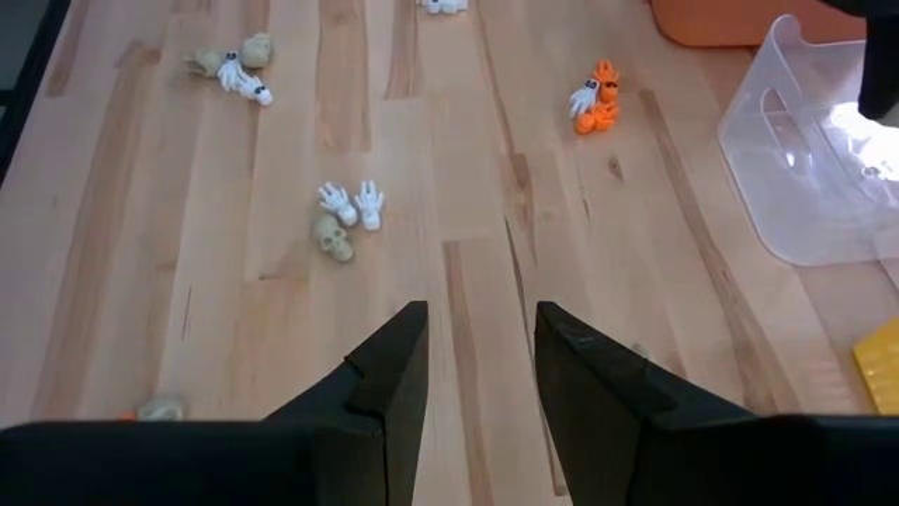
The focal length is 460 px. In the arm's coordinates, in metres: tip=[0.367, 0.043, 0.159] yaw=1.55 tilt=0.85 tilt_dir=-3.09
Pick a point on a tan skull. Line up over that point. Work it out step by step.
Tan skull: pixel (332, 238)
Going straight down, the gripper lands at: (489, 421)
Error right in the picture: about -0.095 m
Error up in the picture: about 0.108 m
Picture right, in the arm's axes = (cos(yaw), sin(yaw)) = (cos(1.55), sin(1.55)) = (0.021, 1.000)
Picture up, in the arm's axes = (-sin(yaw), cos(yaw)) = (-1.000, 0.021)
Move = error right * picture right + error up * picture up = -0.095 * (0.021, 1.000) + 0.108 * (-1.000, 0.021) = (-0.110, -0.093) m
Target = tip + move = (0.367, 0.043) + (-0.110, -0.093) = (0.257, -0.050) m
Length of the move = sqrt((-0.110)^2 + (-0.093)^2) = 0.144 m
Lined up before the move (within 0.02 m)? 0.144 >= 0.02, so no
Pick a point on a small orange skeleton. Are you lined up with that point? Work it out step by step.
Small orange skeleton: pixel (597, 120)
Going straight down, the gripper lands at: (489, 421)
Error right in the picture: about 0.086 m
Error up in the picture: about 0.204 m
Picture right, in the arm's axes = (cos(yaw), sin(yaw)) = (cos(1.55), sin(1.55)) = (0.021, 1.000)
Picture up, in the arm's axes = (-sin(yaw), cos(yaw)) = (-1.000, 0.021)
Move = error right * picture right + error up * picture up = 0.086 * (0.021, 1.000) + 0.204 * (-1.000, 0.021) = (-0.202, 0.090) m
Target = tip + move = (0.367, 0.043) + (-0.202, 0.090) = (0.165, 0.133) m
Length of the move = sqrt((-0.202)^2 + 0.090^2) = 0.221 m
Lined up (within 0.02 m)? 0.221 >= 0.02, so no
